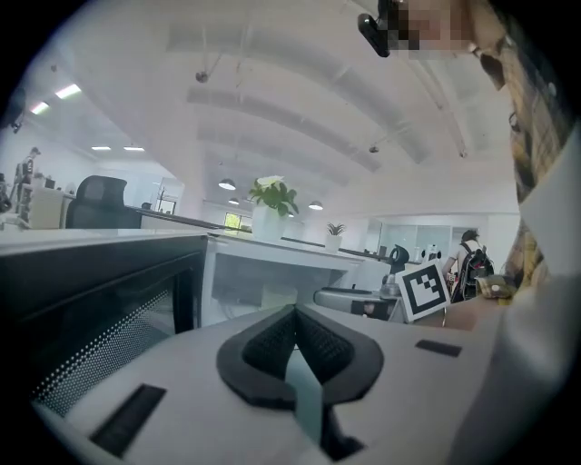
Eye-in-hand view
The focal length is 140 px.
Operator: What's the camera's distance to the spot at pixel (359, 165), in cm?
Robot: 366.1 centimeters.
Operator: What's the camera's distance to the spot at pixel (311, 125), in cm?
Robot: 271.8 centimeters.
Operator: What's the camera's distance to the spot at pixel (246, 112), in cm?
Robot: 250.1 centimeters.
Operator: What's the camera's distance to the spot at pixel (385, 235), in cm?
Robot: 463.8 centimeters.
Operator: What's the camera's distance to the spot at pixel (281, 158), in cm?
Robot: 394.5 centimeters.
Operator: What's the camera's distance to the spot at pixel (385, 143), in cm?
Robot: 251.2 centimeters.
